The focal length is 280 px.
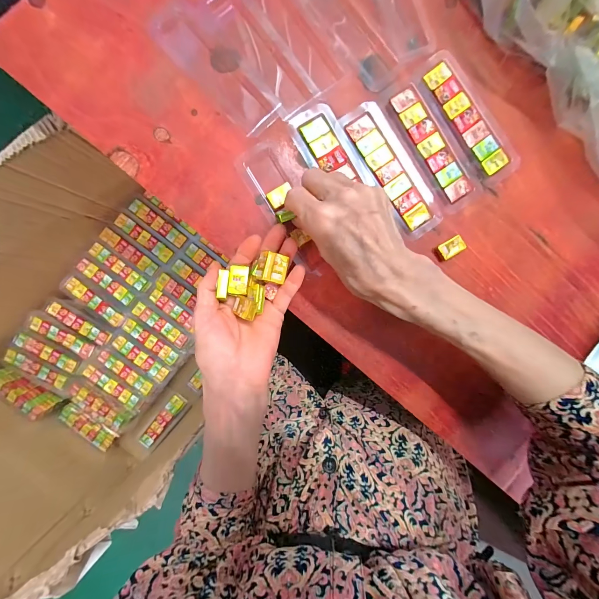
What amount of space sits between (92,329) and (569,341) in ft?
2.460

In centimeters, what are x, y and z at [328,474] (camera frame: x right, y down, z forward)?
(3.1, 18.9, 30.3)

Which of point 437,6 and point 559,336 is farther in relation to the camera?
point 559,336

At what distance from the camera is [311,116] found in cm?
27.2

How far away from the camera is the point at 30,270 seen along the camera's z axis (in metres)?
0.491

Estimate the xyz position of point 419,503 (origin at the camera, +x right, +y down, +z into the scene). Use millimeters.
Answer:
(127, 216, 298)

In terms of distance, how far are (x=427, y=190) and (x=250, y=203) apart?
176 millimetres

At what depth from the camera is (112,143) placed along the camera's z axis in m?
0.268

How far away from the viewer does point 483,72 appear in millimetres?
291

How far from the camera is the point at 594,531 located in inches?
7.09

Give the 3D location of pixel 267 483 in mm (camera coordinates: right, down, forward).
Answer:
(-37, 212, 324)

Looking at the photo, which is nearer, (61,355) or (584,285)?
(584,285)

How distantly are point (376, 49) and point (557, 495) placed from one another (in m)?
0.411

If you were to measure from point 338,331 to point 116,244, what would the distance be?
486 mm

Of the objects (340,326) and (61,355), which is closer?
(340,326)

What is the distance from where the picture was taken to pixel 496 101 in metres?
0.290

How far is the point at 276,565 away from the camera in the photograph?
0.228 m

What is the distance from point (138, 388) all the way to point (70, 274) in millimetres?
257

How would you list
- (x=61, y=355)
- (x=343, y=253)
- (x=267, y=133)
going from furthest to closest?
(x=61, y=355)
(x=267, y=133)
(x=343, y=253)

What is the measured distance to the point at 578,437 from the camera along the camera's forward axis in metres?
0.208

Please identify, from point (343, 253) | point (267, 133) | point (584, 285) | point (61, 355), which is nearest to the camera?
point (343, 253)

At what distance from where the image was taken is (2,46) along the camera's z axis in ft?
0.845

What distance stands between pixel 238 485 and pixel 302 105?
365mm
